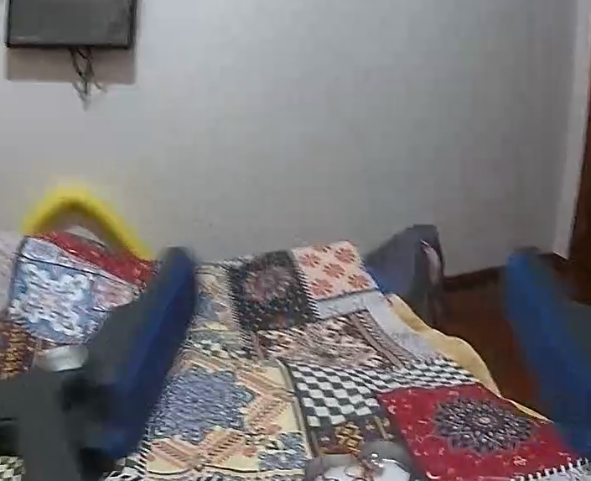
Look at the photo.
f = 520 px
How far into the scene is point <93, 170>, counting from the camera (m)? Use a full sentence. Point <93, 170> lies at roughly 1.507 m from the camera.
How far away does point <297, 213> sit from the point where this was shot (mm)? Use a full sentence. Measured from the camera, point <297, 213> is 1779 mm away.
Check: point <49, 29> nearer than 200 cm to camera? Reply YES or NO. YES
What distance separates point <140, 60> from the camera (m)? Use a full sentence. Relative to the camera, point <140, 60> sits at a depth of 1.435 m.
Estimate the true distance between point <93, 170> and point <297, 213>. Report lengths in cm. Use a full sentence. The 3D distance between point <93, 170> and point <297, 213> comes to 69.8 cm.
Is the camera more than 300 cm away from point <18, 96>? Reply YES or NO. NO
